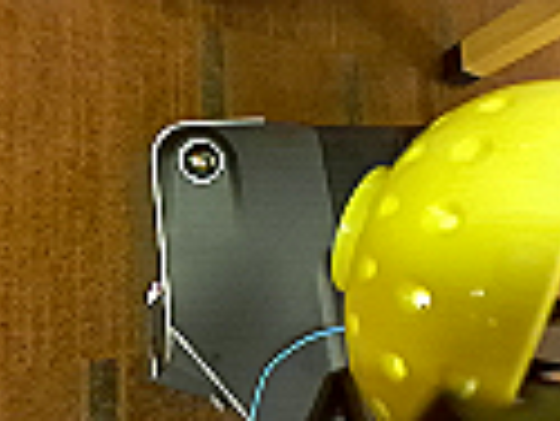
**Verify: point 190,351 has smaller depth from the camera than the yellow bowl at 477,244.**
Nope.

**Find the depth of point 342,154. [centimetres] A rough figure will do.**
58 cm.

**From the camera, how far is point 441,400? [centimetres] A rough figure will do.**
9 cm.

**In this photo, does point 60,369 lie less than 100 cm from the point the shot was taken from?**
Yep.

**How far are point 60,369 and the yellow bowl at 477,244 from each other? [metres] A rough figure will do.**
0.76 m.

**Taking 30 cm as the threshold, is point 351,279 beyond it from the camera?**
Nope.

